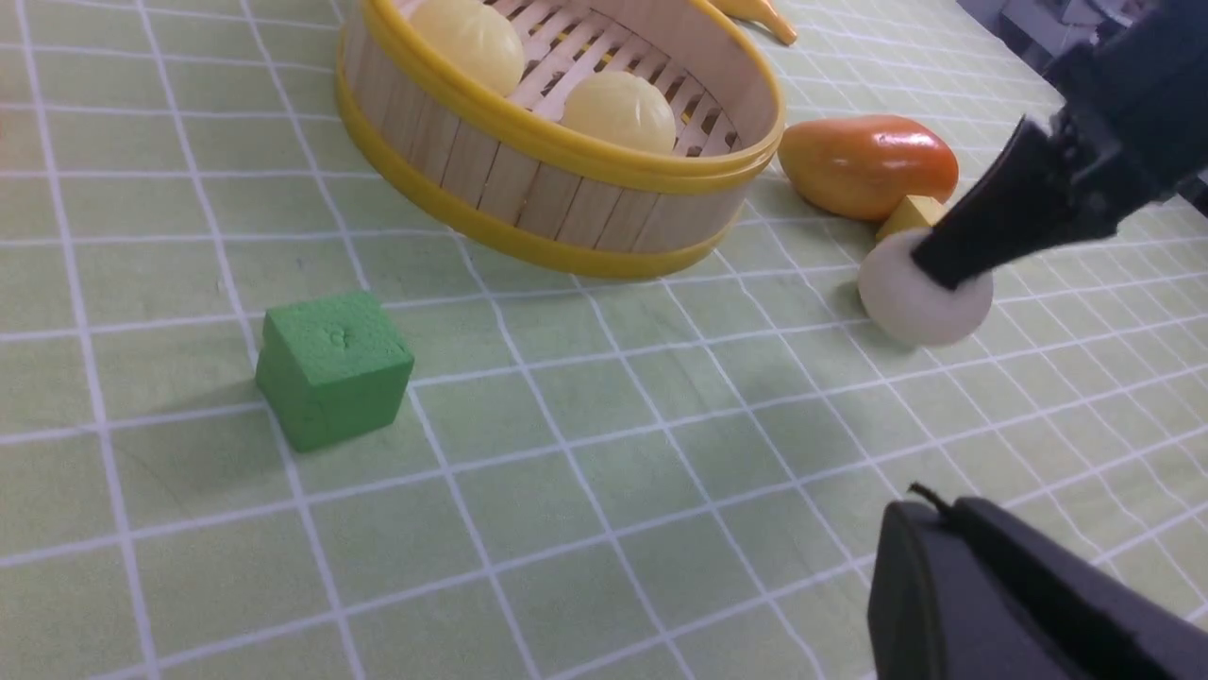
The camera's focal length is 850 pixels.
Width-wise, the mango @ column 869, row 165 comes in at 0.063 meters.
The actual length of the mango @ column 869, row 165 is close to 0.107 meters.
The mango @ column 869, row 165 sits 0.508 meters from the camera.
